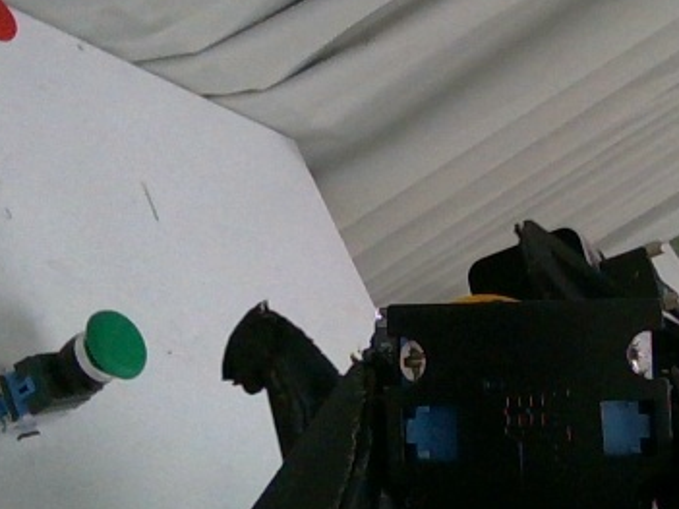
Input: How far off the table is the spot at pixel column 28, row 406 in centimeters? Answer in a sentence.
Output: It's 2.2 centimetres up.
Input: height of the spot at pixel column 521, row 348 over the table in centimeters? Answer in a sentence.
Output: Its height is 30.5 centimetres.
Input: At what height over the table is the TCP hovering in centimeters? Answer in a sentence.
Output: I'd estimate 29.8 centimetres.
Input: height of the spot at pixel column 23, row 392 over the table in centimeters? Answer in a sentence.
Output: Its height is 2.2 centimetres.
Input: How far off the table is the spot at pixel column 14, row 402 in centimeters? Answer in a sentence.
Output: Its height is 1.6 centimetres.
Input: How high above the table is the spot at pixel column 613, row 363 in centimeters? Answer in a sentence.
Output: Its height is 31.2 centimetres.
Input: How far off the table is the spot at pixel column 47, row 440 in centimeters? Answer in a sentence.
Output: It's 0.0 centimetres up.
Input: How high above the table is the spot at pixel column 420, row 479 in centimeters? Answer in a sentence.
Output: It's 28.8 centimetres up.
